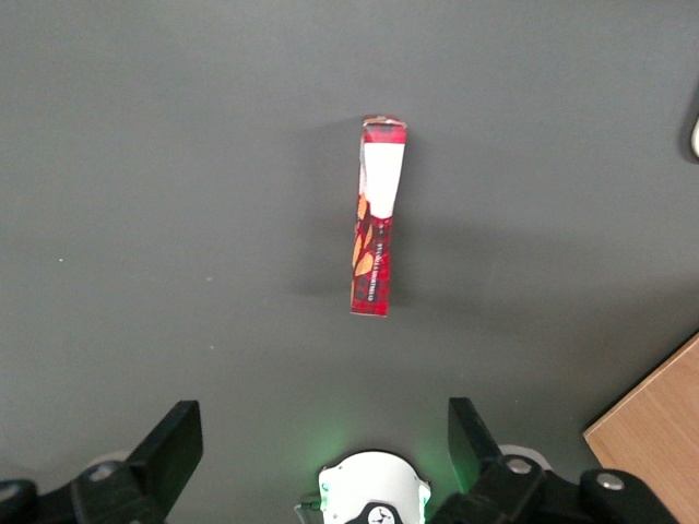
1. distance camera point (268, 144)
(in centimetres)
About 51.5 centimetres.
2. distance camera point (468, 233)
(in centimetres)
About 54.5 centimetres.
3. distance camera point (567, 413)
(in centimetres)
About 64.5 centimetres.
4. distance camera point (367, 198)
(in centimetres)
About 45.2 centimetres.
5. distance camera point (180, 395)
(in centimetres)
About 67.0 centimetres.
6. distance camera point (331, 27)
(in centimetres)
About 46.4 centimetres.
